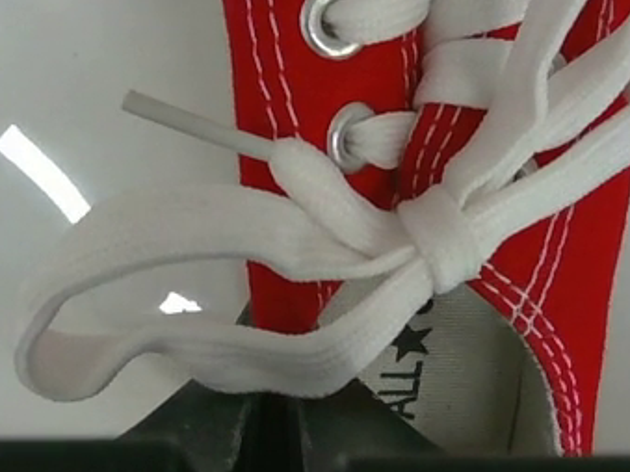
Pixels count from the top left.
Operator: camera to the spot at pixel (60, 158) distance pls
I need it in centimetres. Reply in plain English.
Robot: Approximately 19 cm.
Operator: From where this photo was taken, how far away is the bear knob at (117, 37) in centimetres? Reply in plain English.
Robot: I don't see any bear knob in this image.
